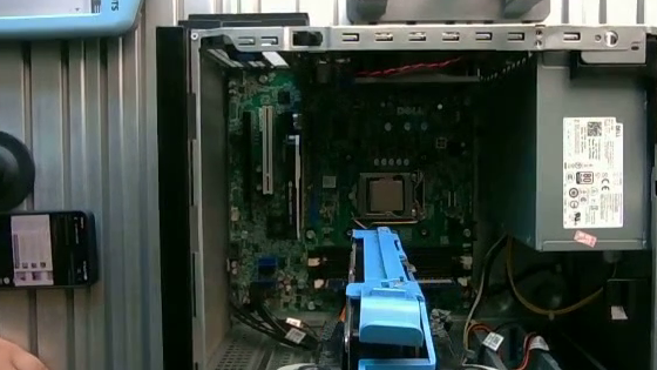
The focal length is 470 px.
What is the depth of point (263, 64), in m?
0.43
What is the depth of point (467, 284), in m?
0.46
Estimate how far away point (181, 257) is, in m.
0.31
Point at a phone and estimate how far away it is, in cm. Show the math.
Location: (31, 250)
Endpoints: (37, 211), (39, 287)
Size in pixels = sqrt((39 - 37)^2 + (287 - 211)^2) = 76 px
Actual size ≈ 7.7 cm
Distance from the camera = focal length * actual size / size in pixels = 470 * 7.7 / 76 = 47.6 cm
